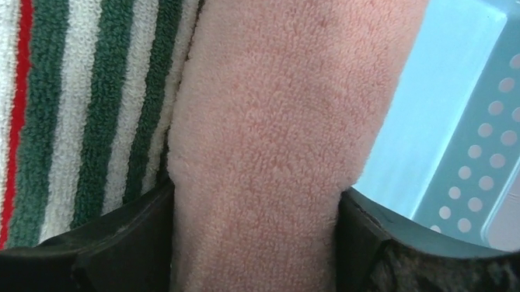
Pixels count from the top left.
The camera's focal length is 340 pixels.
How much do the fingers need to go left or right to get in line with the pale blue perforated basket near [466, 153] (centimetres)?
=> 13.4 cm right
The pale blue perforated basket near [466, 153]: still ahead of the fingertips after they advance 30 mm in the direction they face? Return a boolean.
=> true
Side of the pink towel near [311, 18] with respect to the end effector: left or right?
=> right
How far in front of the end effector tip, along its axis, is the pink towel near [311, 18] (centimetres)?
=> around 1.0 cm
